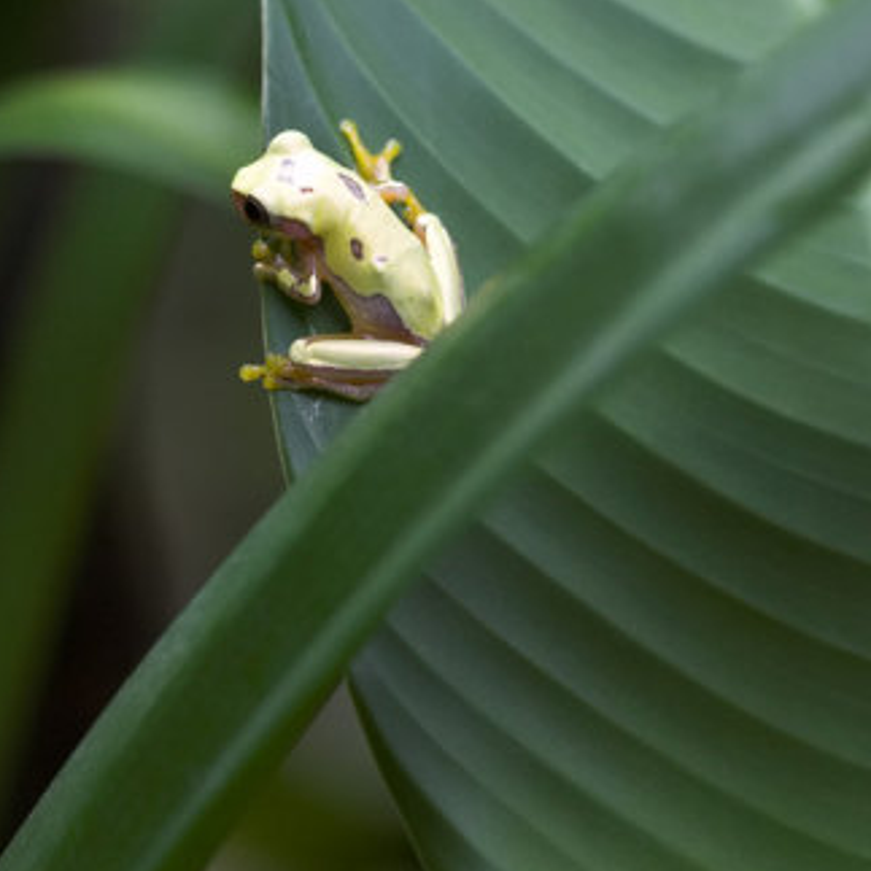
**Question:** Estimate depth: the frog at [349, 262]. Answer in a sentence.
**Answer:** From where the picture was taken, the frog at [349, 262] is about 28.9 cm away.

